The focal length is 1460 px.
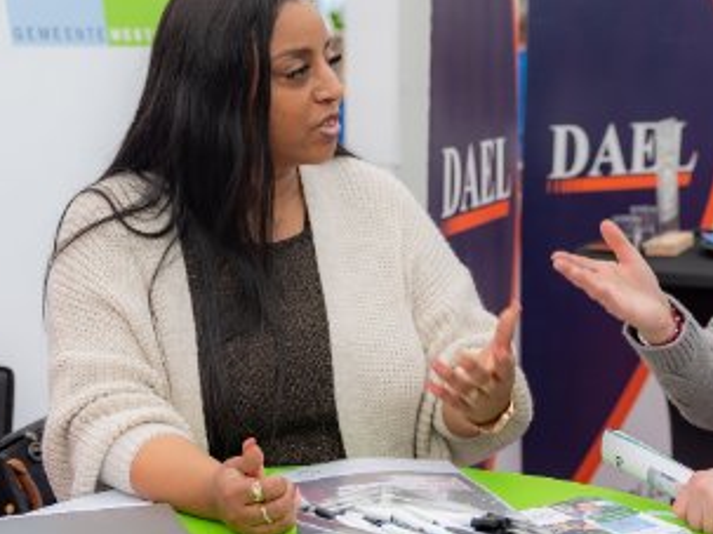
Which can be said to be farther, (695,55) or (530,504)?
(695,55)

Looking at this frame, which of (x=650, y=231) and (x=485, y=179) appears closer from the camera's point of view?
(x=485, y=179)

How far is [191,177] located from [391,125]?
600 centimetres

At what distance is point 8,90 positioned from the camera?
351 cm

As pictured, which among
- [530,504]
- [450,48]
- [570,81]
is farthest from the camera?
[570,81]

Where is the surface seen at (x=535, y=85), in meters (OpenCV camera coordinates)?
(0.48, -0.49, 3.94)

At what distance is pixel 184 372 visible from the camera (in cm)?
214

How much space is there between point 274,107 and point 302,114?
4 cm

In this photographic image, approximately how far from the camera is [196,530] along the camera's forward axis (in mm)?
1812

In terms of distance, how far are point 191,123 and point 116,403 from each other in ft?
1.54

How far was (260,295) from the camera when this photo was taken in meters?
2.20

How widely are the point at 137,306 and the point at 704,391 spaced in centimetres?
86

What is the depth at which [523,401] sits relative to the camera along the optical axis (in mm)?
2221

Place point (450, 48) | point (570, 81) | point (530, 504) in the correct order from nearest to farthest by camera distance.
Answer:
point (530, 504) < point (450, 48) < point (570, 81)

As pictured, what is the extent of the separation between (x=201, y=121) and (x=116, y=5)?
5.27ft

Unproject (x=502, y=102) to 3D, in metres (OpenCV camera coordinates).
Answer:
(0.36, -0.41, 3.61)

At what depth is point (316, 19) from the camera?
229 centimetres

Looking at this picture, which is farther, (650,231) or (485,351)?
(650,231)

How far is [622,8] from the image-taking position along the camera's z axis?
13.2ft

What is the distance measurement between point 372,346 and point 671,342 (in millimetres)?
448

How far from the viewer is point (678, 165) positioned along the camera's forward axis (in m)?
4.27

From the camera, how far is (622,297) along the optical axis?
2.12m

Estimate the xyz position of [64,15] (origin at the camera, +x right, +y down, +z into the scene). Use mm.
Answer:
(-716, -619, 3609)
